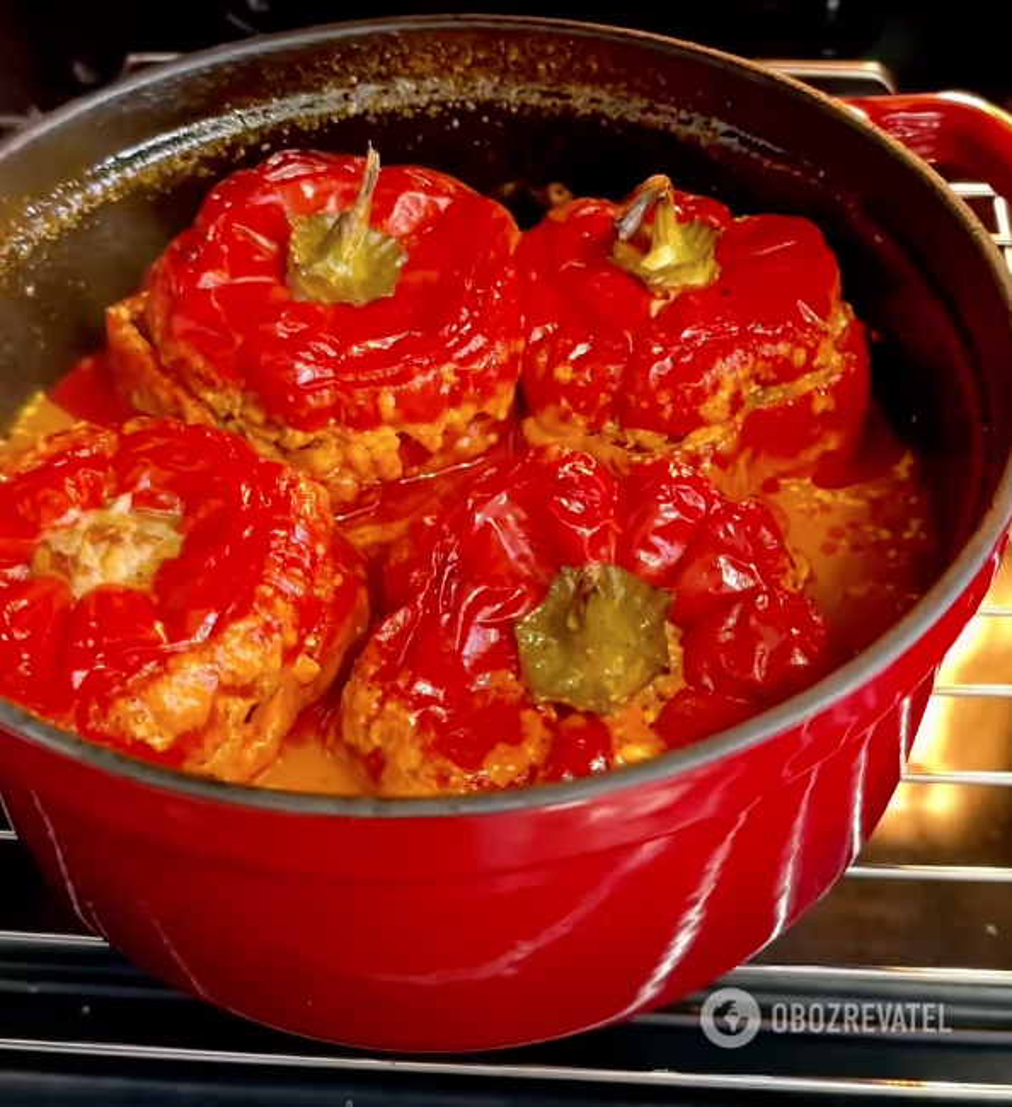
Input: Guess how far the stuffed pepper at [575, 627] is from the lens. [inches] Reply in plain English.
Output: The z-distance from the camera to the stuffed pepper at [575, 627] is 16.2in.
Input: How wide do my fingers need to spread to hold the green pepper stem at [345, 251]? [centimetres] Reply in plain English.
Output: In reality, the green pepper stem at [345, 251] is 2.6cm wide.
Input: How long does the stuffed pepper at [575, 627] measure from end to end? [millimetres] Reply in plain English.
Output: In real life, the stuffed pepper at [575, 627] is about 95mm long.
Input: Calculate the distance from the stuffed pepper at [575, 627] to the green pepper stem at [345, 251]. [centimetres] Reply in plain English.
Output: In the real scene, the stuffed pepper at [575, 627] and the green pepper stem at [345, 251] are separated by 11.0cm, point to point.
